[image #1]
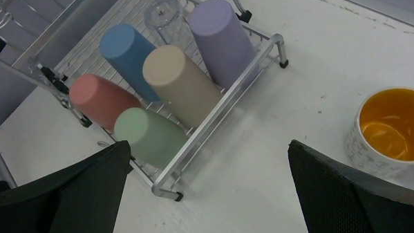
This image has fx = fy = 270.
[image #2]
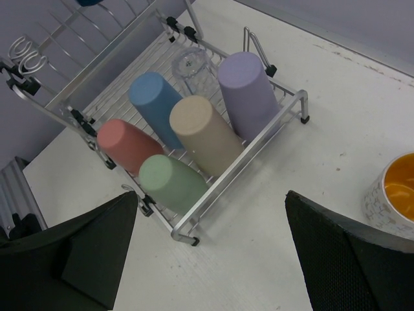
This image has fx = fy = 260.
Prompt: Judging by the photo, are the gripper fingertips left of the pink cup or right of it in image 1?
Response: Right

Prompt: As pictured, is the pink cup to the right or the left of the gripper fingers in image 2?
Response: Left

